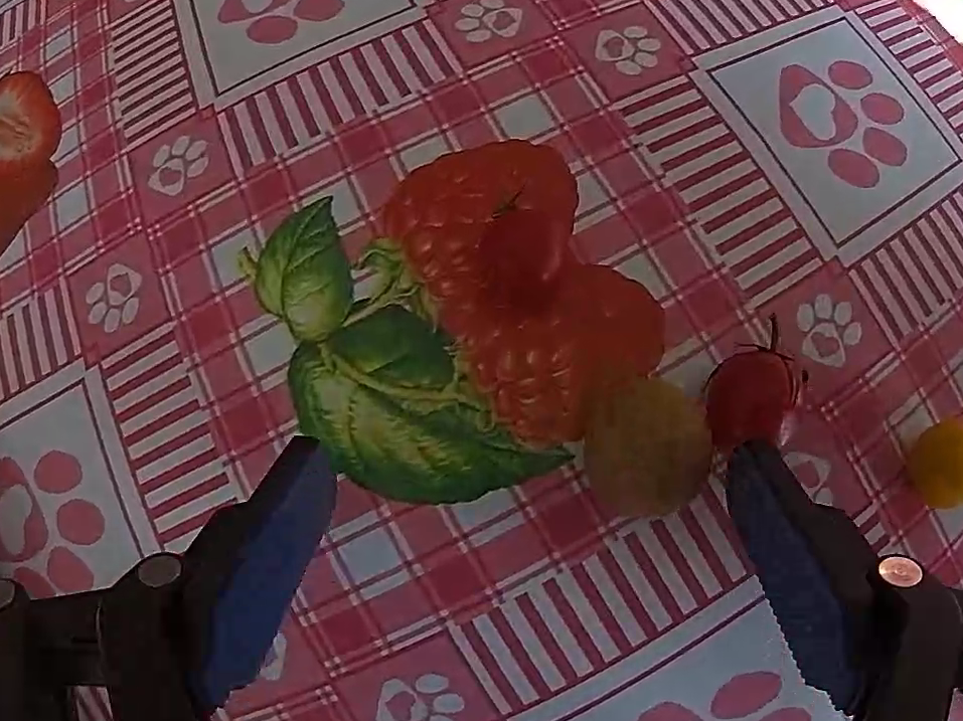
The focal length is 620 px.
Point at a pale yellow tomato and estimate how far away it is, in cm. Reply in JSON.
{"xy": [648, 446], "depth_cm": 11.3}
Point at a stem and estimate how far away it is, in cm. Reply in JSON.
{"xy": [775, 339], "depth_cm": 14.1}
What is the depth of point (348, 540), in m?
0.12
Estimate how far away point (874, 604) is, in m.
0.07
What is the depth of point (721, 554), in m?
0.12
